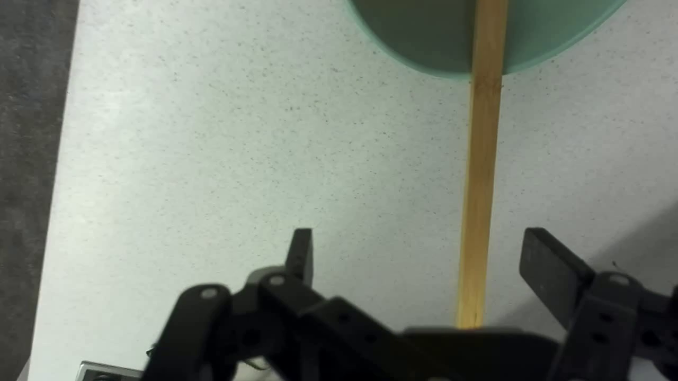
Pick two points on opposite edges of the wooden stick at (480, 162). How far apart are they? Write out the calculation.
Actual size: about 1.4 cm
Endpoints: (467, 162), (494, 164)
Apparent size = sqrt((494 - 467)^2 + (164 - 162)^2) = 27 px
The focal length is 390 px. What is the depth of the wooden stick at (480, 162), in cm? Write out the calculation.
Depth = focal length * actual size / apparent size = 390 * 1.4 / 27 = 20.2 cm
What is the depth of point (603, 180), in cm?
40.1
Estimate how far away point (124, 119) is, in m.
0.332
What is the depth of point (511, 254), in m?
0.476
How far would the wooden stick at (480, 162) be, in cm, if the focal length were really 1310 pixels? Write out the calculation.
Depth = focal length * actual size / apparent size = 1310 * 1.4 / 27 = 67.9 cm
